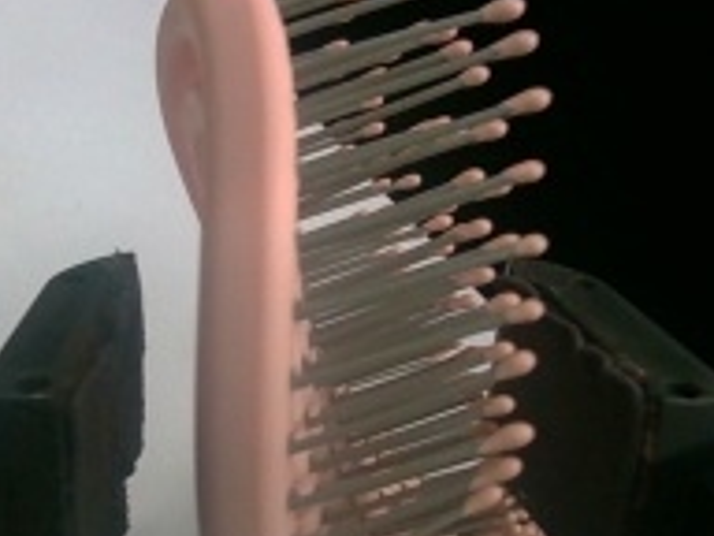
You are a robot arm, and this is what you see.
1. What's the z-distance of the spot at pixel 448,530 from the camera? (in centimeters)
about 9 cm
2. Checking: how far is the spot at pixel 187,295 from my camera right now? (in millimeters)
about 320 mm
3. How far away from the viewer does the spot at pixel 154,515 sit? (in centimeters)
about 25 cm
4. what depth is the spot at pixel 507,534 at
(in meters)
about 0.09 m
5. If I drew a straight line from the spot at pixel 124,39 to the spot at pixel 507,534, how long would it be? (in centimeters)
about 37 cm
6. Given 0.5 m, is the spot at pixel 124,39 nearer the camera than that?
yep
